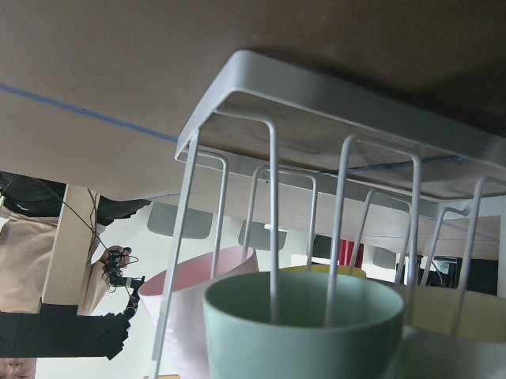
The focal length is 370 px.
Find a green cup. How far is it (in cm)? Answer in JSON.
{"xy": [248, 347], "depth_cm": 11.6}
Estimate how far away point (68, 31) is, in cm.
12.8
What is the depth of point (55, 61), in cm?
15.4
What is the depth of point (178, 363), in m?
0.215
